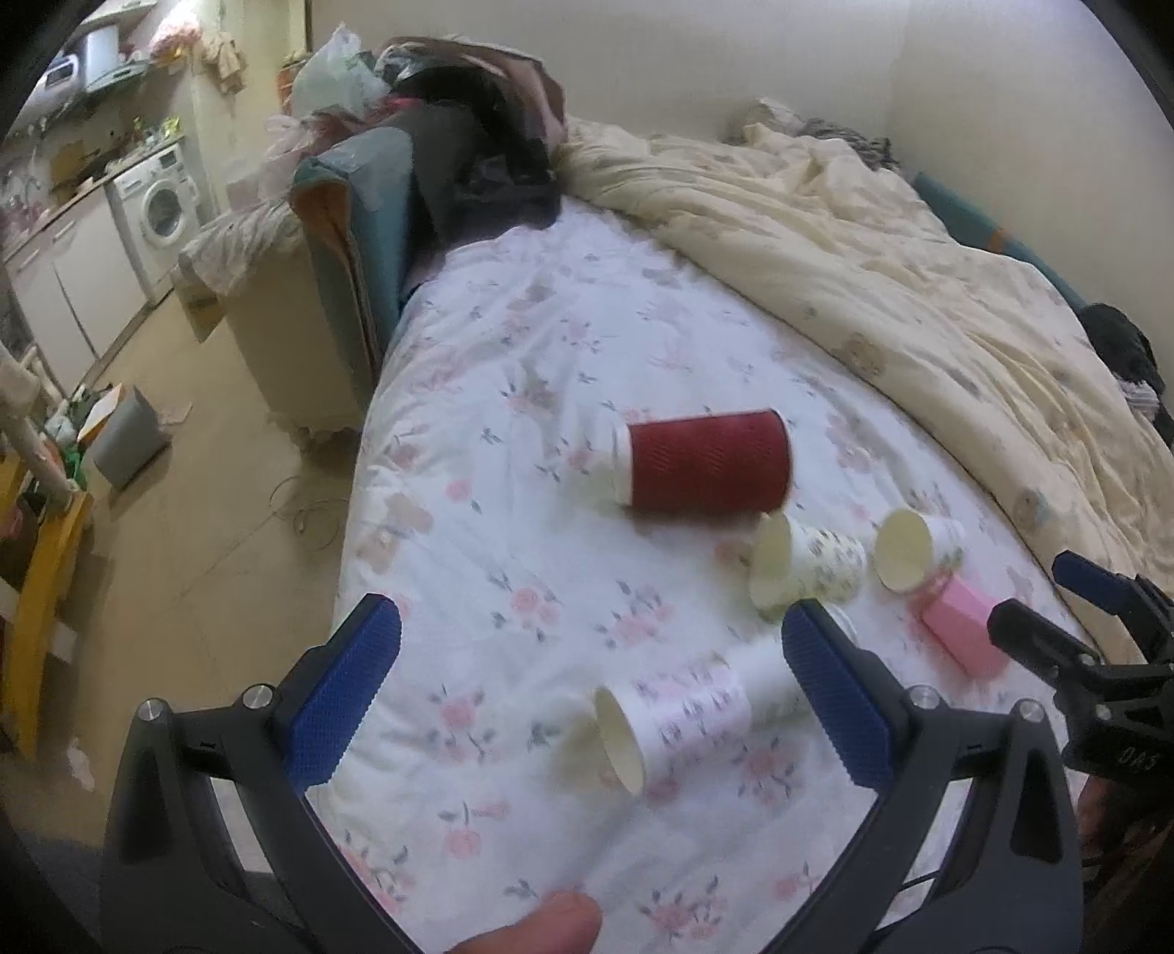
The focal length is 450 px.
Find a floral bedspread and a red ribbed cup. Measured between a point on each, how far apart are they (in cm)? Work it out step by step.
Floral bedspread: pixel (475, 796), depth ~ 20.4 cm
Red ribbed cup: pixel (719, 461), depth ~ 30.9 cm
Gap in the image plane ~ 24.9 cm
Depth gap = 30.9 - 20.4 = 10.5 cm
Distance = sqrt(gap in the image plane**2 + depth gap**2) = sqrt(24.9**2 + 10.5**2) = 27.0 cm
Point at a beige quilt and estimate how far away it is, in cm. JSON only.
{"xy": [960, 332], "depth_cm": 48.8}
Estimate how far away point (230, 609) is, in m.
0.676
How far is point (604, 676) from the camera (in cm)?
26.4
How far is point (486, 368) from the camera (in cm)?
41.9
